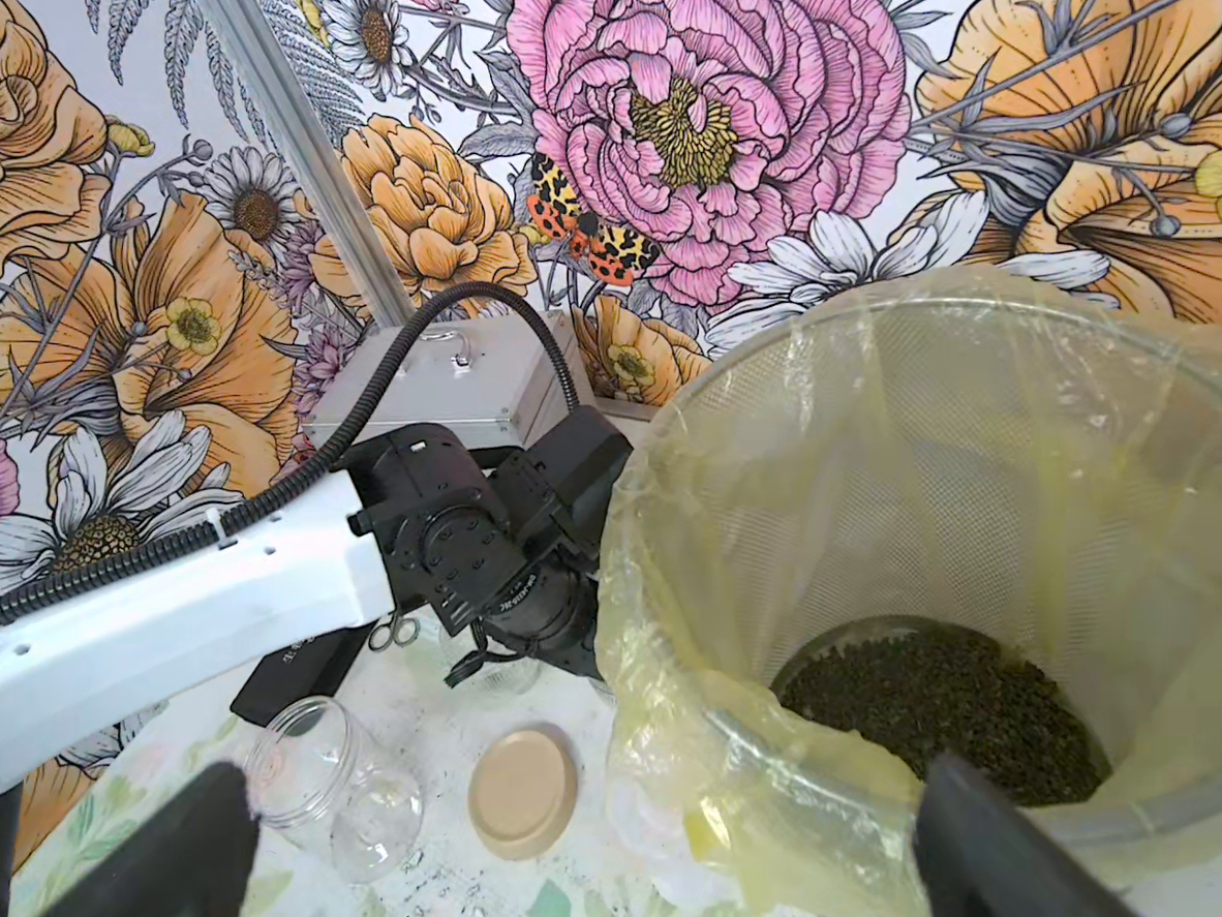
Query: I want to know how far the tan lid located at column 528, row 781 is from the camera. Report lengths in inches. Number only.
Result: 20.8
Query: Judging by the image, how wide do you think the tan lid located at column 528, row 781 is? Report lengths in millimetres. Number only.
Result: 83
